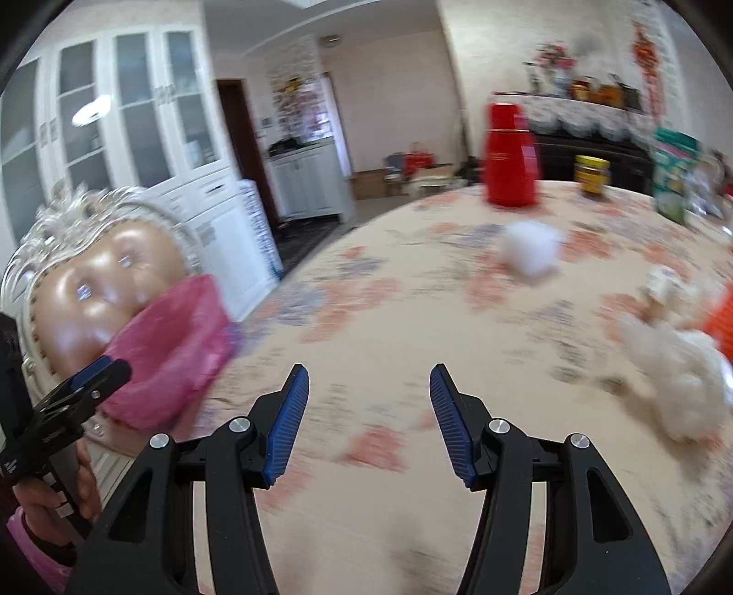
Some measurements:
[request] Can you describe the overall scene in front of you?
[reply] I'm looking across a large table with a floral covering in a home, with a red flask, a yellow-lidded jar and some white crumpled items on it. To the left are an ornate tufted chair holding something pink and a tall white cabinet with glass doors. Two black gripper fingers with blue pads are in the foreground, and a hand holding another black device is at the left edge.
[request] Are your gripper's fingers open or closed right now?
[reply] They are open, with a wide gap between them.
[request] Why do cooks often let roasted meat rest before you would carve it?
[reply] Resting helps the meat hold on to its juices when it is cut.
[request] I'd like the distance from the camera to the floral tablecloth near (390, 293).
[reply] 35.0 centimeters.
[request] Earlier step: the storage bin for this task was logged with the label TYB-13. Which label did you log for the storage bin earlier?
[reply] The storage bin was logged with the label TYB-13.
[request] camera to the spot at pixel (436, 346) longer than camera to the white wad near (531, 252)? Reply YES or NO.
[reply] NO.
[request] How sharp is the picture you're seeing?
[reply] Somewhat blurry away from the gripper
